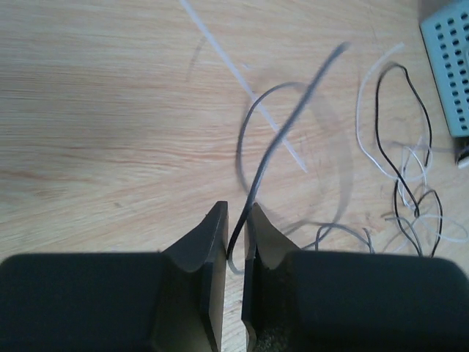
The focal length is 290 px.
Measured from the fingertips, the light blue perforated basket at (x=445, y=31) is 45.0cm away.
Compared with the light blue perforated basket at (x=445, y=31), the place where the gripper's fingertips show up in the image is lower.
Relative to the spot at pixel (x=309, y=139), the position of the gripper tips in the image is lower.
